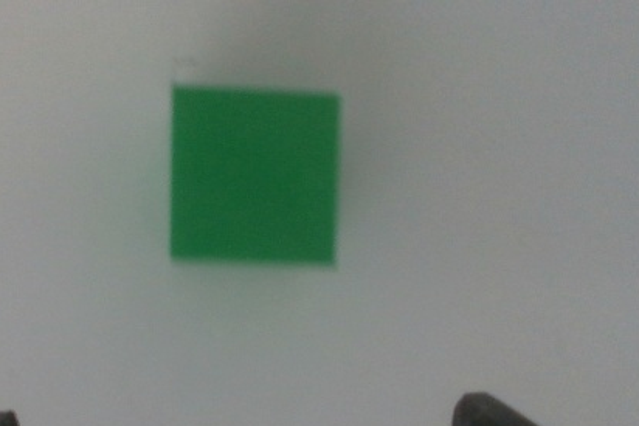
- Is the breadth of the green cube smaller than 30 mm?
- Nope
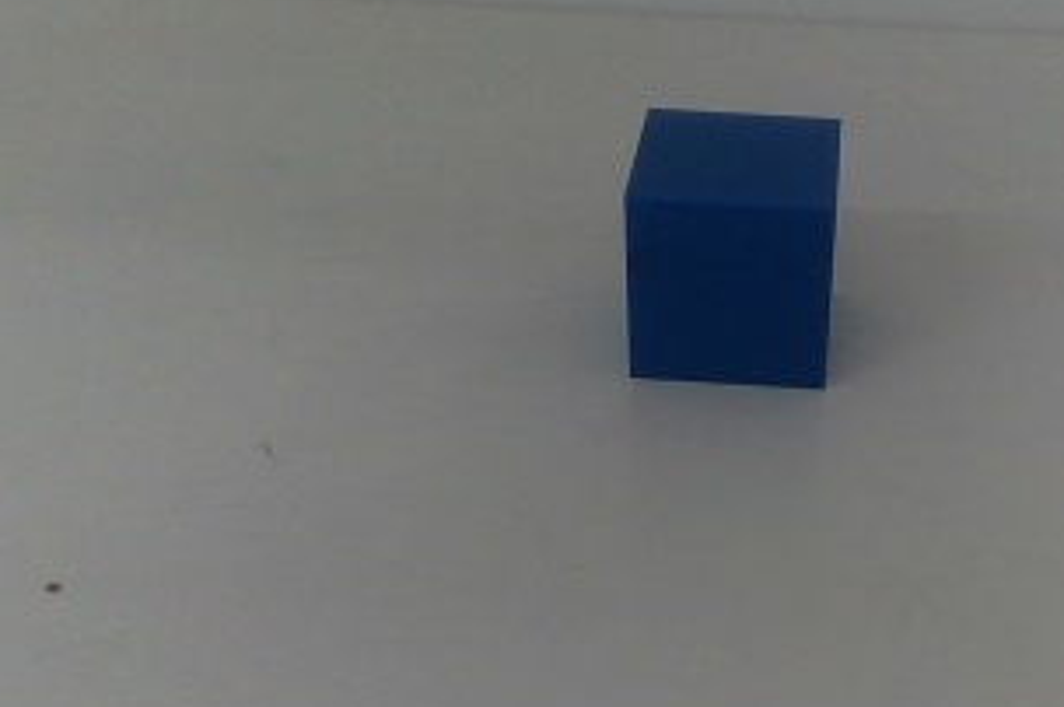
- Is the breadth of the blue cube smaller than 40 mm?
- Nope
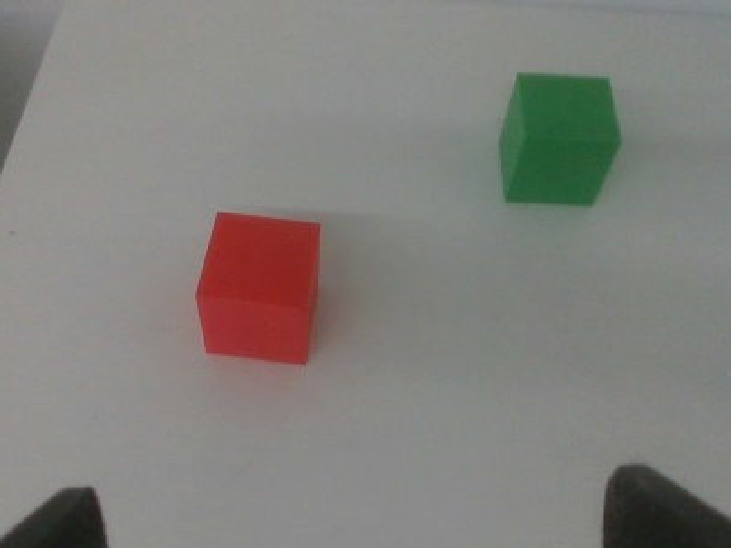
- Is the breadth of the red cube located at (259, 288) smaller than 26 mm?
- Nope
